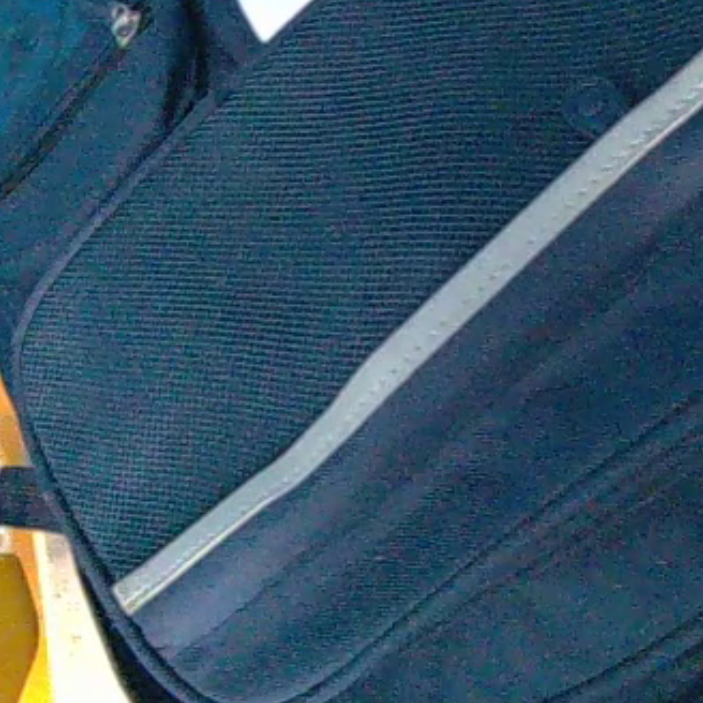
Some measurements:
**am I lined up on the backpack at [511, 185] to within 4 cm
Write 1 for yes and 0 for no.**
1

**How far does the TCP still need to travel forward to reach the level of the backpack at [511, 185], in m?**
About 0.123 m.

